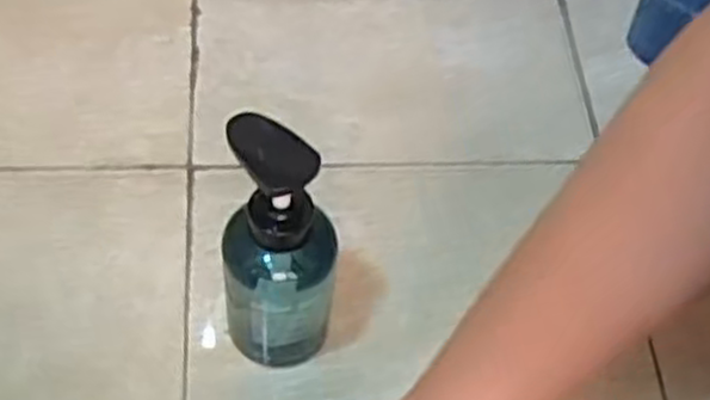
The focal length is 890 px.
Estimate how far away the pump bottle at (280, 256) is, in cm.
49.8
